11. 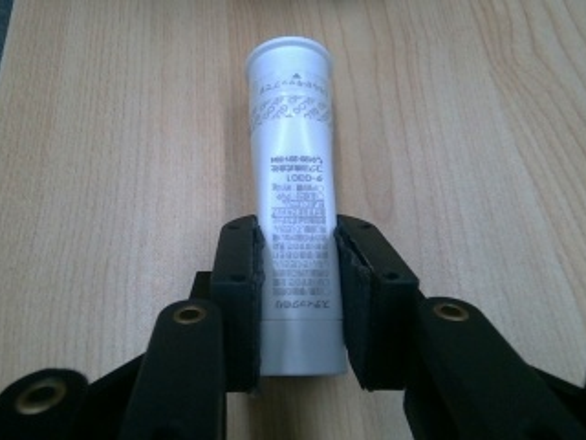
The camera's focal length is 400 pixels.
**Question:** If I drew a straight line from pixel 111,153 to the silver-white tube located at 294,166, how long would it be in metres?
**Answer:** roughly 0.069 m

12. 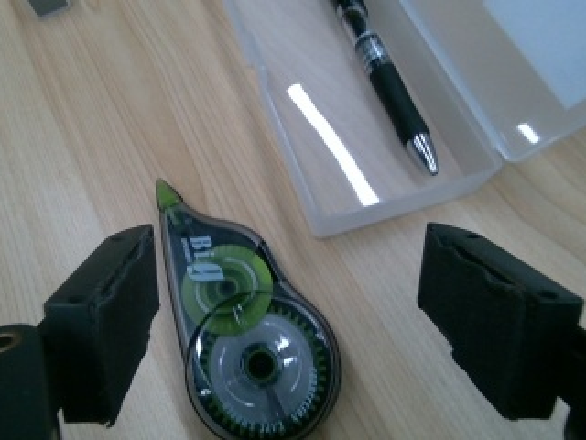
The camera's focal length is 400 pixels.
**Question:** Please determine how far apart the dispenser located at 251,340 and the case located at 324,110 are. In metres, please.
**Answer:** roughly 0.105 m

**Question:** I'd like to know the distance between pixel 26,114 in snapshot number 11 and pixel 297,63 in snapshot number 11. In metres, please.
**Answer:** roughly 0.093 m

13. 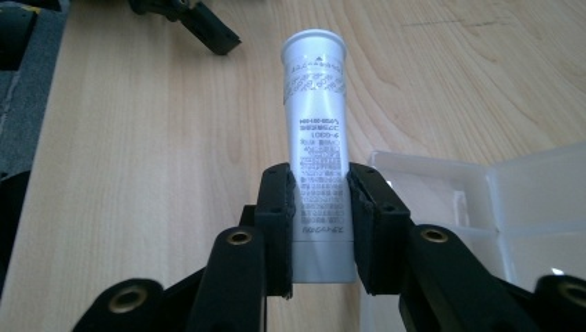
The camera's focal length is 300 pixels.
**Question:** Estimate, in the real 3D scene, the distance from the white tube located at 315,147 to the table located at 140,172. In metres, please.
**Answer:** roughly 0.140 m

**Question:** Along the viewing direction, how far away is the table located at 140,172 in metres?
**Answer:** roughly 0.189 m

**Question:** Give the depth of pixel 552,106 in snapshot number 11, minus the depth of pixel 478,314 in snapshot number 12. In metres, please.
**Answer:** 0.059 m

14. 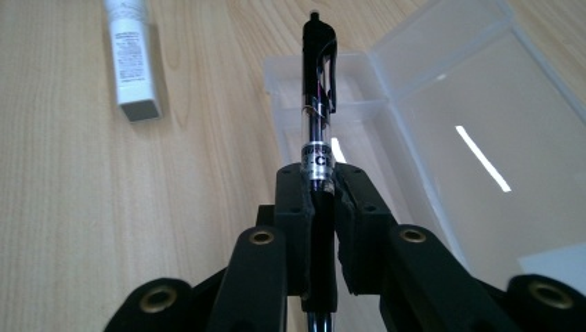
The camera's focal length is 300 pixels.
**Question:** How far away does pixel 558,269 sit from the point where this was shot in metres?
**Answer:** roughly 0.171 m

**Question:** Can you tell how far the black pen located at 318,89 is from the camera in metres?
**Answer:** roughly 0.100 m

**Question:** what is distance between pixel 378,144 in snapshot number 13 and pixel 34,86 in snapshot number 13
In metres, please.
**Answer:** roughly 1.206 m

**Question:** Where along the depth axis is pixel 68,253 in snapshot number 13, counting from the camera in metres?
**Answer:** roughly 0.165 m

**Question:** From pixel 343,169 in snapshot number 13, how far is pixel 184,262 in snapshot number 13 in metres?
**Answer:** roughly 0.118 m

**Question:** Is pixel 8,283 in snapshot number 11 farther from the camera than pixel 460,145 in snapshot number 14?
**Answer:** no

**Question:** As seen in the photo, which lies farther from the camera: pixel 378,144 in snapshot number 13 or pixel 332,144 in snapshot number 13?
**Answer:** pixel 378,144 in snapshot number 13

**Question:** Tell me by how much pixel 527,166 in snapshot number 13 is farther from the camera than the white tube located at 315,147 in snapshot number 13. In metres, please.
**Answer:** roughly 0.113 m

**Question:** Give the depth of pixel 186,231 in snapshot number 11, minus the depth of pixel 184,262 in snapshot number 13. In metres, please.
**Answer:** -0.052 m

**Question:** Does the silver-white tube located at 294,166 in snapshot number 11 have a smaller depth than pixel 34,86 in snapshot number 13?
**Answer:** yes

